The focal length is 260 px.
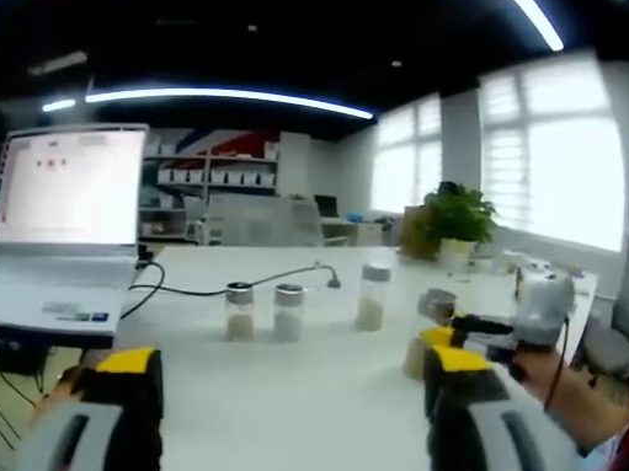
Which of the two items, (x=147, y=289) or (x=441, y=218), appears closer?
(x=147, y=289)

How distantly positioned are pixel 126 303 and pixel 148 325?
12.7 cm

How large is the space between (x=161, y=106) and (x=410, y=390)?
5769mm

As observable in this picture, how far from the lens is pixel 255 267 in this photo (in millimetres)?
847

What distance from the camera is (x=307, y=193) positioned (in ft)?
17.482

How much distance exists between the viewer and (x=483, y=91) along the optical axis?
7.092ft

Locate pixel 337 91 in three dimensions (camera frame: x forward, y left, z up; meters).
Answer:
(3.867, -0.433, 2.430)

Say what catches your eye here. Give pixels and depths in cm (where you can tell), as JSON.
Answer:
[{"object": "potted plant", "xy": [458, 214], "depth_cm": 97.4}, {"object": "black cable", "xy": [204, 293]}, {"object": "open laptop", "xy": [53, 237]}]

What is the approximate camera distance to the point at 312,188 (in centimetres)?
535.0

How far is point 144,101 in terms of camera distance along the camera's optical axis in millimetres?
3727

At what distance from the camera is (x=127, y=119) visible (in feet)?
12.678

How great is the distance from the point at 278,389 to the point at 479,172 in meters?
2.994

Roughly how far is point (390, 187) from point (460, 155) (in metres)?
1.461

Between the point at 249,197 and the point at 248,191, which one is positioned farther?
the point at 248,191

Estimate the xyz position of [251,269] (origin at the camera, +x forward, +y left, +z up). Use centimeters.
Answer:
(81.8, 20.4, -11.2)

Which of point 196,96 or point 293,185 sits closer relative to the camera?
point 196,96

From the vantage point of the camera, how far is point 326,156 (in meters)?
5.437

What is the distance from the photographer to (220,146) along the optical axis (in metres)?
4.796
